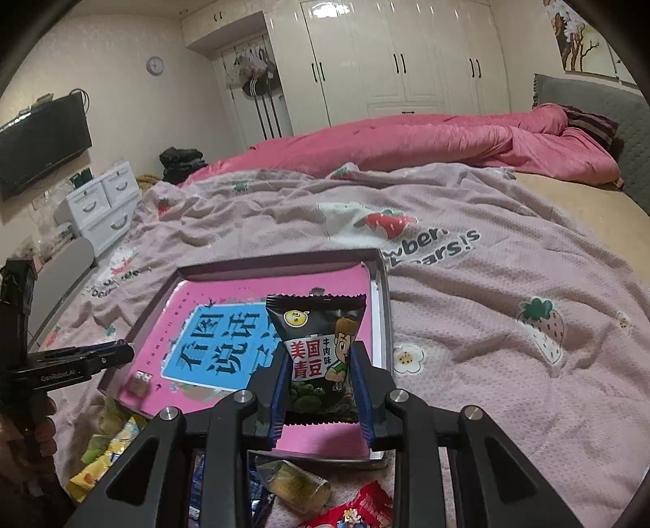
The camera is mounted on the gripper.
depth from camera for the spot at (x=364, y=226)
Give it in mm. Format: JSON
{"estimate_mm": 347}

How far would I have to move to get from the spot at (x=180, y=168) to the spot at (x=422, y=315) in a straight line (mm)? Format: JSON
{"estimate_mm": 2197}

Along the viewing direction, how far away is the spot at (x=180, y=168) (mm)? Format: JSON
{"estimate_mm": 1695}

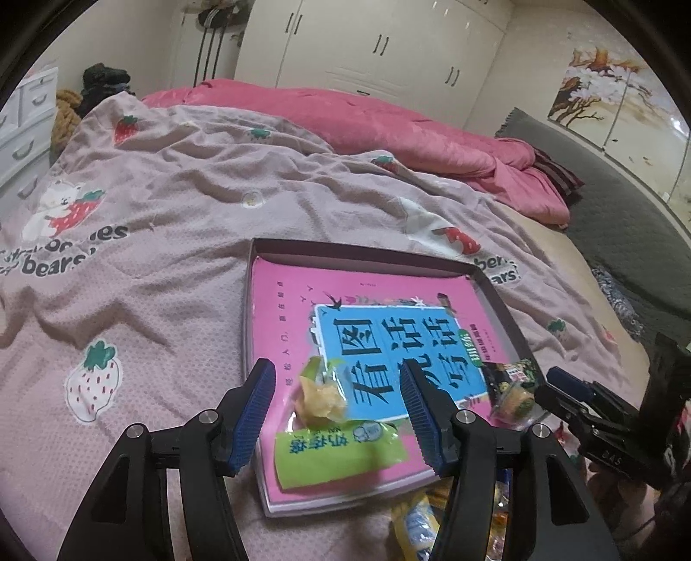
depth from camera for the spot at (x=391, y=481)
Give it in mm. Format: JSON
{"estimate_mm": 154}

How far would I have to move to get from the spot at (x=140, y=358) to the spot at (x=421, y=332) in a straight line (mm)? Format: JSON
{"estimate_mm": 258}

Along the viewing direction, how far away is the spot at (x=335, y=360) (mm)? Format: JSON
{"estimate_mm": 212}

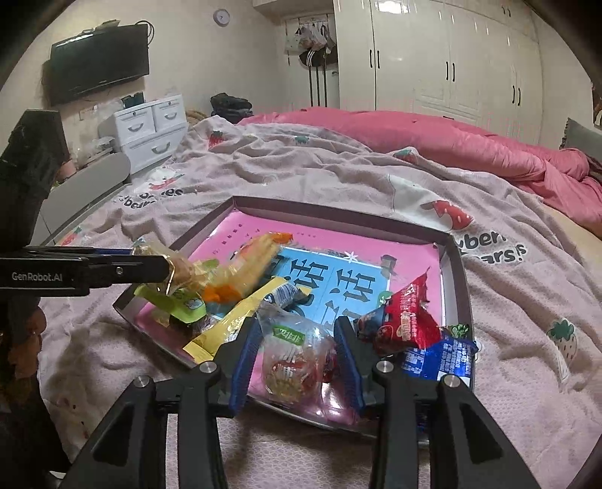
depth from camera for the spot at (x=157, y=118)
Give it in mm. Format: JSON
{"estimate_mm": 1034}

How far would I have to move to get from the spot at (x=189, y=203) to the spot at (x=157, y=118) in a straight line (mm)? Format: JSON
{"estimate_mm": 1264}

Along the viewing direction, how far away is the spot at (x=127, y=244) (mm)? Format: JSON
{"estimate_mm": 306}

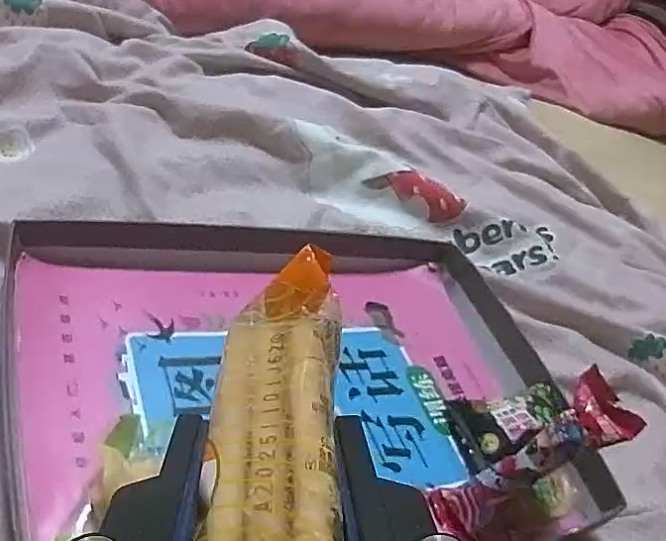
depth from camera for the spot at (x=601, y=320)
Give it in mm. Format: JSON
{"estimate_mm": 450}

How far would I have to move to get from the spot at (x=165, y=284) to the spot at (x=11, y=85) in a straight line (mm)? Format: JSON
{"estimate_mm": 219}

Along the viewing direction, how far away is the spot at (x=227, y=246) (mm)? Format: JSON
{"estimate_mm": 361}

